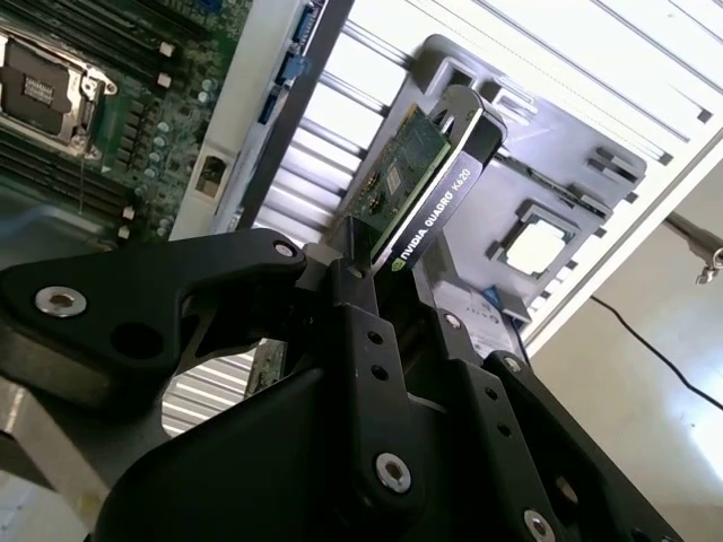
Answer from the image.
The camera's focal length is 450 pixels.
Input: What is the depth value of the gpu at 420,191? Roughly is fine.
Output: about 124 mm
Input: How far back from the lens is the spot at pixel 398,499? Roughly is fine.
Output: about 58 mm
Input: How far away from the viewer does the spot at pixel 691,413 sit? Roughly is fine.
Output: about 1841 mm
Input: Which lies at a shorter distance from the camera: the spot at pixel 678,270 or the spot at pixel 380,52?
Output: the spot at pixel 380,52
Input: Is the separation between the spot at pixel 477,288 and the camera under 900 mm?
Output: yes
